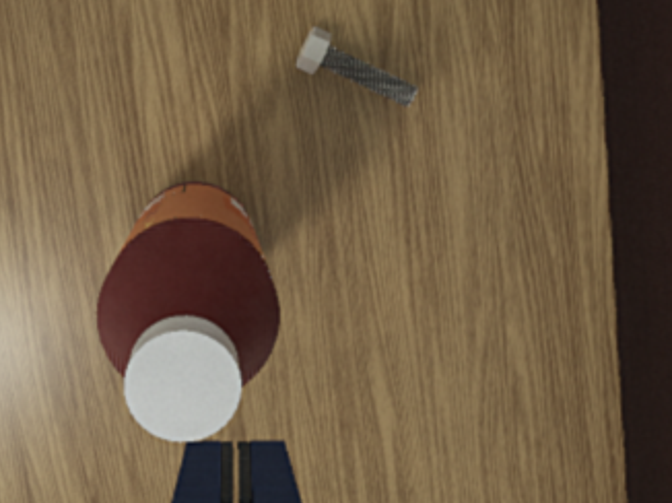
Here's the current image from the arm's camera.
Q1. Depth of the bolt located at column 351, row 69 from the viewer (m)?
A1. About 0.352 m from the camera.

Q2. Estimate the distance between the camera and the bottle located at column 194, row 283. (Unit: m)
A2. The camera is 0.208 m from the bottle located at column 194, row 283.

Q3. Is the spot at column 656, row 376 or the spot at column 578, row 413 the nearer one?
A3. I'd say the spot at column 578, row 413.

Q4. I'd like to know which is nearer the camera: the spot at column 351, row 495 or the spot at column 646, row 266.
A4. The spot at column 351, row 495 is nearer.

